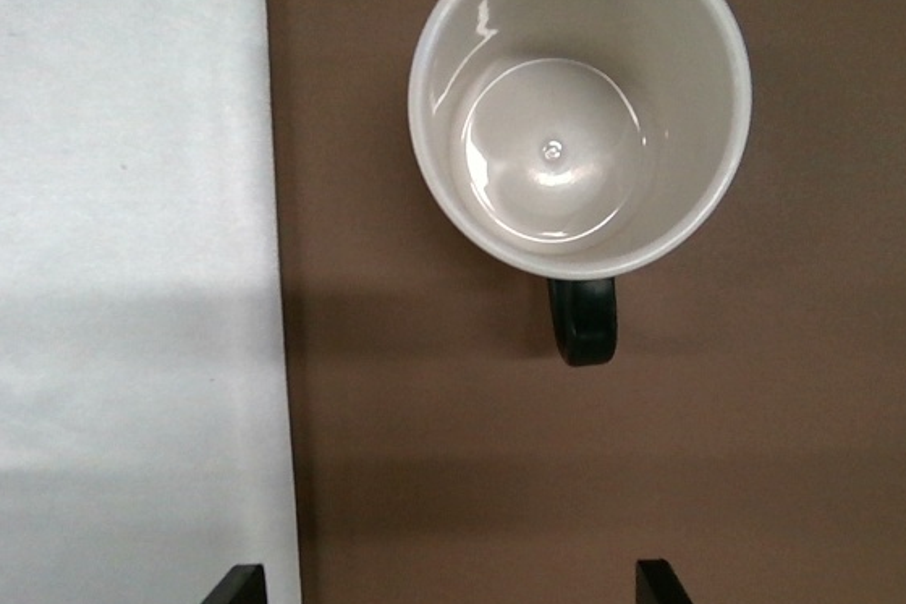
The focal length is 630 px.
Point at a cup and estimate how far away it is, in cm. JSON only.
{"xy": [581, 96], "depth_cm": 25.5}
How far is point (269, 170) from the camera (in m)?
0.261
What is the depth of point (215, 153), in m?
0.260
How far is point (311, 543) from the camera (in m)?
0.285
